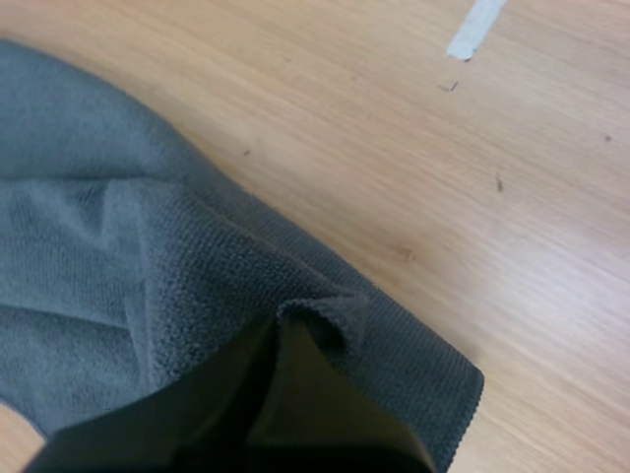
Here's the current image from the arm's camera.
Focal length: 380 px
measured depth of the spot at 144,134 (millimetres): 193
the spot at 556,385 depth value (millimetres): 154
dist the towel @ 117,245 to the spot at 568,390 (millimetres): 213
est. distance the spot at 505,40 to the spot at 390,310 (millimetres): 129
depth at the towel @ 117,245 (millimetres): 190
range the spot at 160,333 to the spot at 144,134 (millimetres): 112
